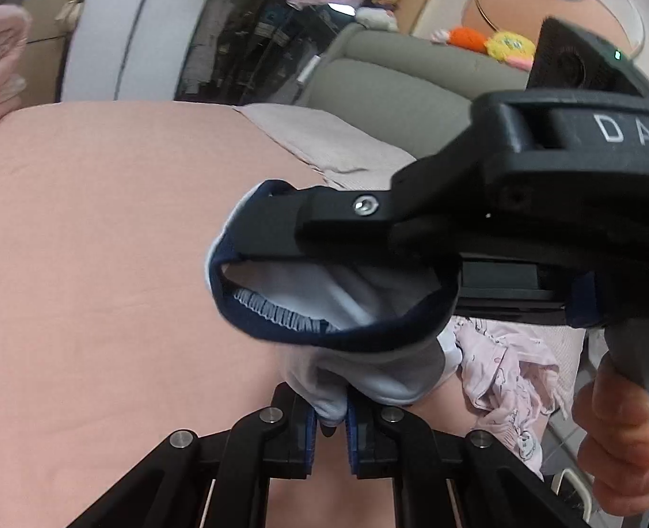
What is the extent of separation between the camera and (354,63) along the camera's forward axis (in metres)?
1.228

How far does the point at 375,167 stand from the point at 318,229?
777 millimetres

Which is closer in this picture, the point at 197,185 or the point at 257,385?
the point at 257,385

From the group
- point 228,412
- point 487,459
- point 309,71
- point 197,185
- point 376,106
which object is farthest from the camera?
point 309,71

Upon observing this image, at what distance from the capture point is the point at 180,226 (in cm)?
36.5

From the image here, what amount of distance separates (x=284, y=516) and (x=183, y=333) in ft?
0.581

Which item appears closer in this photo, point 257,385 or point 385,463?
point 385,463

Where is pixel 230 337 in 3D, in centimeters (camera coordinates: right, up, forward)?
(-8.8, -6.8, 26.0)

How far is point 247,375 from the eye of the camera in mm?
235

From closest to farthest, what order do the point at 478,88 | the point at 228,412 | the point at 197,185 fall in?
1. the point at 228,412
2. the point at 197,185
3. the point at 478,88

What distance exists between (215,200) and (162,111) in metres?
0.678

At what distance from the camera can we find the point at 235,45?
1673 mm

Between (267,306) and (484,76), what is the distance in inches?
44.80

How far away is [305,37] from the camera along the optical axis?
1.924 metres

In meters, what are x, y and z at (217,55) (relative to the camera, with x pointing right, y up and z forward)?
(-0.779, 1.524, 1.649)

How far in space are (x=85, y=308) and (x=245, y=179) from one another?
0.405 m

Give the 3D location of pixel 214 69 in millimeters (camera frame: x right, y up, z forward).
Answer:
(-812, 1436, 1718)

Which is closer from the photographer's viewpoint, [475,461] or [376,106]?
[475,461]

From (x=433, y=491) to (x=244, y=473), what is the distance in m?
0.047

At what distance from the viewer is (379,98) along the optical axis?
1.081m

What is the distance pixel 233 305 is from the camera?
8.4cm

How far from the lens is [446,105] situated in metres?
0.884

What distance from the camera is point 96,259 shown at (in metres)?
0.262
